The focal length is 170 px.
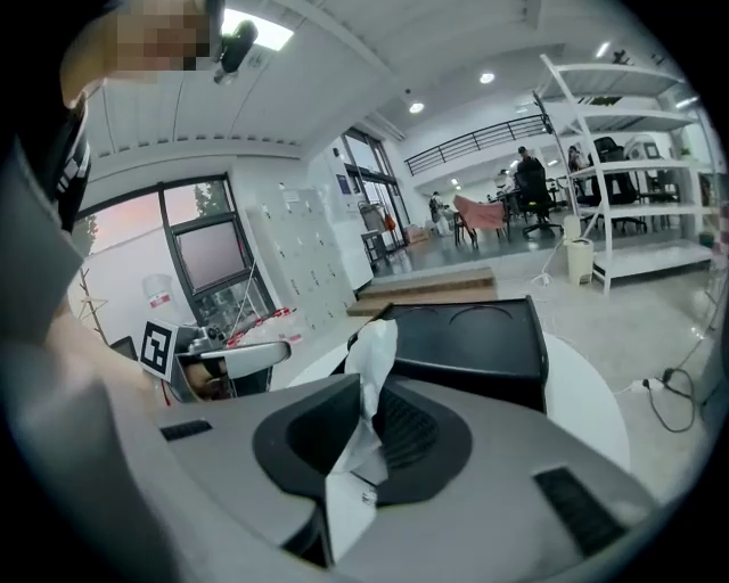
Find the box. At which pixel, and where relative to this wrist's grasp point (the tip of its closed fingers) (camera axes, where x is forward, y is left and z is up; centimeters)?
[472, 336], offset (8.0, -14.4, -1.1)

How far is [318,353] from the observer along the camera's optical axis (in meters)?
1.697

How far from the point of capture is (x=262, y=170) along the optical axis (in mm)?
2050

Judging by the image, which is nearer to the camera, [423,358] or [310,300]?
[423,358]

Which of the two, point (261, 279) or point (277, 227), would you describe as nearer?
point (277, 227)

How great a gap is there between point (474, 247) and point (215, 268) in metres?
3.843

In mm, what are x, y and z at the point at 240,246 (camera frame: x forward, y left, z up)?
(2144, 1728, 546)

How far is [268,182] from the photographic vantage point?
2.120 m

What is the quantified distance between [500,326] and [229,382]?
33.1 centimetres

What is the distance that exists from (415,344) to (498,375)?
0.110 meters

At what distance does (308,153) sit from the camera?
8.065 ft

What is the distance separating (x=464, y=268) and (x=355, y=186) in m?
3.510

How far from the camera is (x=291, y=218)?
190.7 centimetres

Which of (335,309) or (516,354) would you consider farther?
(335,309)

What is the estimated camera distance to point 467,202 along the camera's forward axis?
2.178 meters

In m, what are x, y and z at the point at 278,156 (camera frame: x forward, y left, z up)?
(2.196, 1.314, 2.028)

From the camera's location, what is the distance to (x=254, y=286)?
2.296 m

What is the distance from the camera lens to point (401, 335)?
249mm
